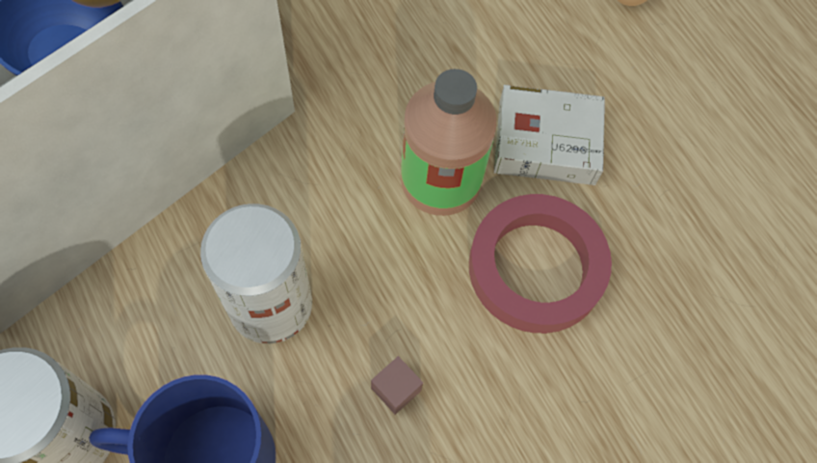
<question>How far does the camera sit from the mug at (193, 426) (mm)? Reply in plain English.</question>
<answer>From the lens, the mug at (193, 426) is about 617 mm away.</answer>
<question>Give me the depth of the point at (198, 134). Answer in mm. Reply in plain English.</question>
<answer>The depth of the point at (198, 134) is 648 mm.</answer>
<question>Can you tell me whether the point at (579, 394) or the can at (258, 272) is closer to the camera? Reply in plain English.</question>
<answer>Comparing the point at (579, 394) with the can at (258, 272), the nearer to the camera is the can at (258, 272).</answer>
<question>What depth does the camera see the cube at (396, 385) at (mm)? Reply in plain English.</question>
<answer>The distance between the lens and the cube at (396, 385) is 611 mm.</answer>
<question>Along the viewing direction, how far away is the box at (550, 135) (mm)? Reply in plain English.</question>
<answer>The z-distance from the camera to the box at (550, 135) is 701 mm.</answer>
<question>How far off is the point at (606, 381) from whoever took this picture (mm)? Reply in plain English.</question>
<answer>From where the picture was taken, the point at (606, 381) is about 647 mm away.</answer>
<question>I'm wondering how far the box at (550, 135) is from the can at (258, 272). Answer in mm. Reply in plain English.</question>
<answer>The real-world distance between the can at (258, 272) and the box at (550, 135) is approximately 291 mm.</answer>
